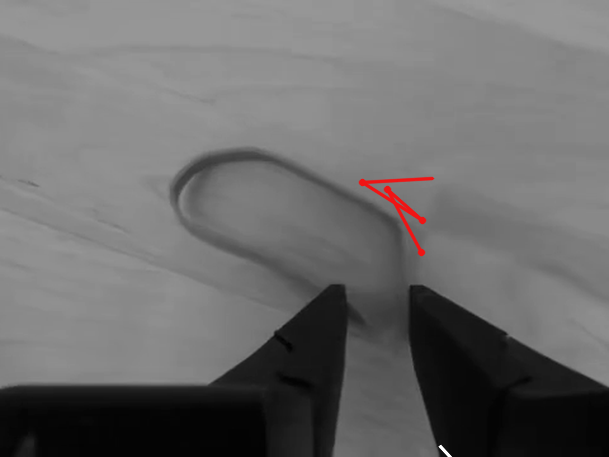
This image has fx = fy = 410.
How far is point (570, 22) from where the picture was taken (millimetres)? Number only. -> 106
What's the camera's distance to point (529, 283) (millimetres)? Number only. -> 105
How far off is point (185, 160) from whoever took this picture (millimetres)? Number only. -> 117
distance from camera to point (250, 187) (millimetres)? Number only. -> 115
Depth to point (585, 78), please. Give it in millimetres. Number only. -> 105
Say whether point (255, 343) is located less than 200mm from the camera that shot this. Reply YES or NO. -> YES
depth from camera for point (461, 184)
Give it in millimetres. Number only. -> 108
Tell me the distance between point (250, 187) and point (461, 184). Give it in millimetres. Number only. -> 57
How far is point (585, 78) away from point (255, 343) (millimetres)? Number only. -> 114
